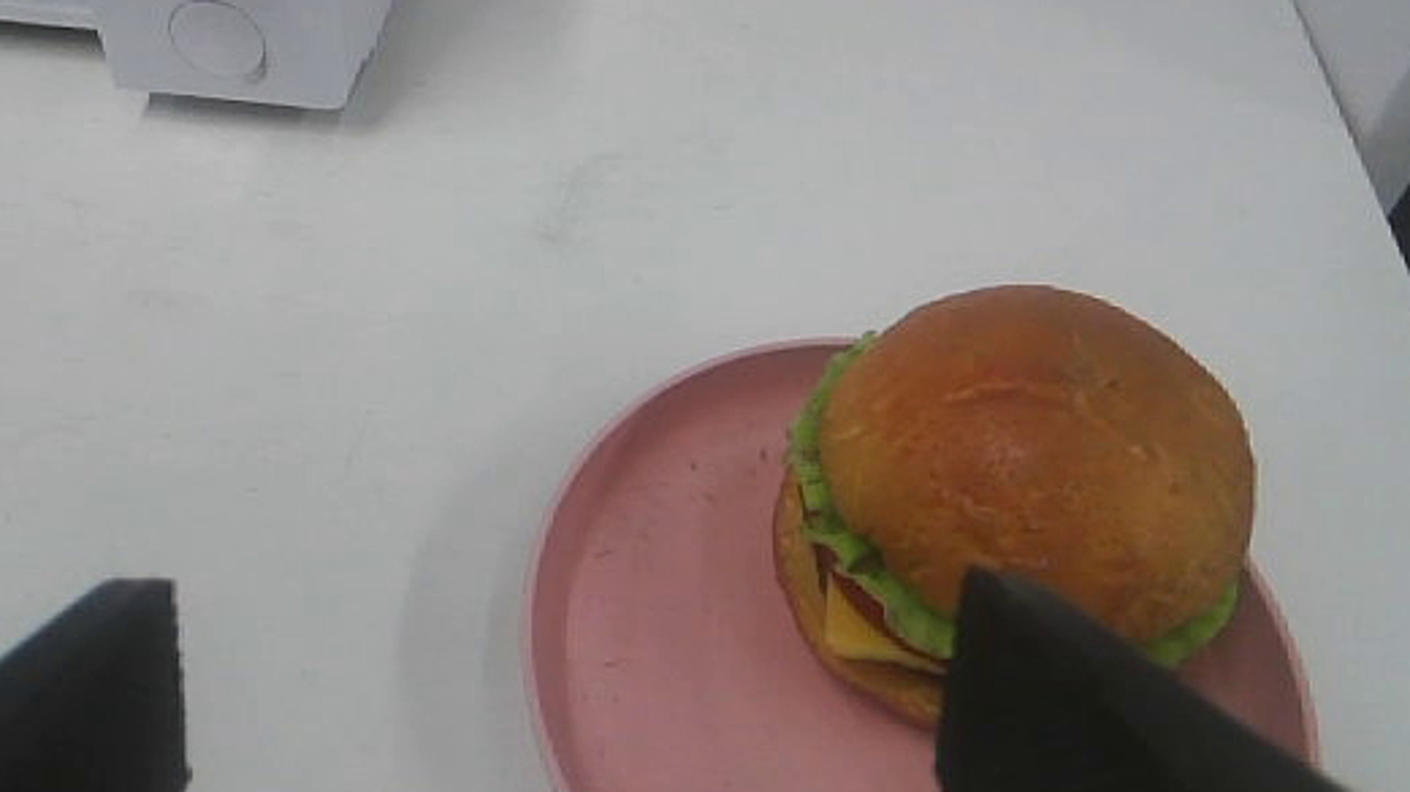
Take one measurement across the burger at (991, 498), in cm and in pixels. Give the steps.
Physical size ≈ 12.2 cm
Opposite edges: (777, 550), (1249, 436)
Apparent size = √((1249 - 777)² + (550 - 436)²) = 486 px
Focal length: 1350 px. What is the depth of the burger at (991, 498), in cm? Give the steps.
Depth = focal length × physical size / apparent size = 1350 × 12.2 / 486 = 33.9 cm
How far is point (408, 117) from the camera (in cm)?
55.3
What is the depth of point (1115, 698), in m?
0.094
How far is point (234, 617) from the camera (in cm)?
40.0
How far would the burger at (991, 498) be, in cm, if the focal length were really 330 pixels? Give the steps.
Depth = focal length × physical size / apparent size = 330 × 12.2 / 486 = 8.3 cm
